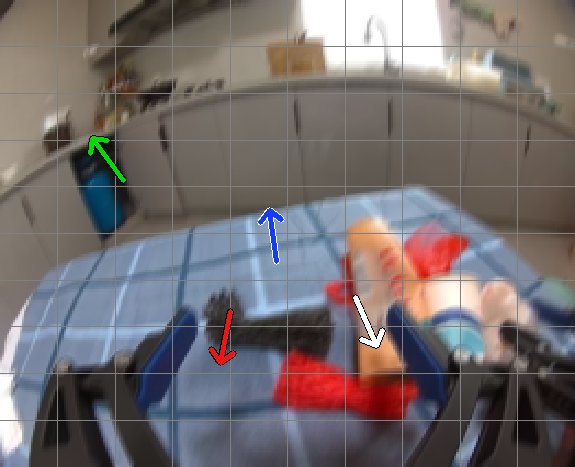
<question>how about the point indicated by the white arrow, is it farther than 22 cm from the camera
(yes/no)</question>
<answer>No.</answer>
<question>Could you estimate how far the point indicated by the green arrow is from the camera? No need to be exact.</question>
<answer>109 cm.</answer>
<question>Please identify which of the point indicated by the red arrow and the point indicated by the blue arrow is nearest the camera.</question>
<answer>The point indicated by the red arrow.</answer>
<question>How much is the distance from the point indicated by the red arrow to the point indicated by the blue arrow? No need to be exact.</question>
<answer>120 cm.</answer>
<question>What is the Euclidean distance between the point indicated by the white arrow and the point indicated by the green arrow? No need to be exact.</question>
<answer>175 cm.</answer>
